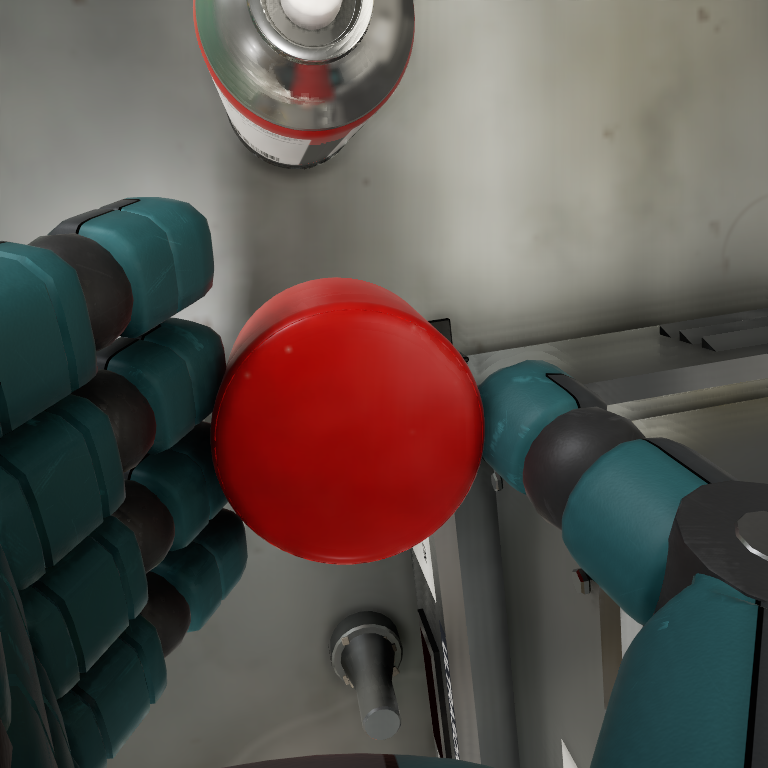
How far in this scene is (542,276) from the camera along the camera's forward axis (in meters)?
0.38

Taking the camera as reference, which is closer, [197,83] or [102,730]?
[102,730]

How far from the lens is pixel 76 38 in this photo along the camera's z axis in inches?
12.43

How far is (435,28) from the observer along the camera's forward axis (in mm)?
339

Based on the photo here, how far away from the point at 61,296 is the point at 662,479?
0.357 feet

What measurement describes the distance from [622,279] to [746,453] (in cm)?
17.2

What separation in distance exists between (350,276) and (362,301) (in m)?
0.21

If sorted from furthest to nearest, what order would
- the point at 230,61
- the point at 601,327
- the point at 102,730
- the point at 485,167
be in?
the point at 601,327
the point at 485,167
the point at 230,61
the point at 102,730

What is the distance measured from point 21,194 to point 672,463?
32.0cm

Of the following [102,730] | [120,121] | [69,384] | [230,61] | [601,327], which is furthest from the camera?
[601,327]

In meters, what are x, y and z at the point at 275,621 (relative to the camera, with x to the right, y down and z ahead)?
(-0.064, 0.139, 0.402)

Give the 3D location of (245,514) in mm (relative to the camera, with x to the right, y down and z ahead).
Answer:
(-32, 30, 157)

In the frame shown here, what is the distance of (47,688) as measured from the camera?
11.2cm

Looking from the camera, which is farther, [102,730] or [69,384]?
[102,730]

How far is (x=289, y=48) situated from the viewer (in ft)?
0.59

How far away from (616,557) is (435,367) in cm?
5.5

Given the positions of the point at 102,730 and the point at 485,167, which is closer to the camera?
the point at 102,730

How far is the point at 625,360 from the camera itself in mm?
313

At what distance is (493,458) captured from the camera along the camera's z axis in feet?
0.53

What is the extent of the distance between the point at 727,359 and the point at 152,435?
0.816ft

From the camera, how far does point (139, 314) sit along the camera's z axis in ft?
0.43

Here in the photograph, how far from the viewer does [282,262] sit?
35.4 centimetres

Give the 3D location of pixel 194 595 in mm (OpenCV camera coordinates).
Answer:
(-47, 52, 170)
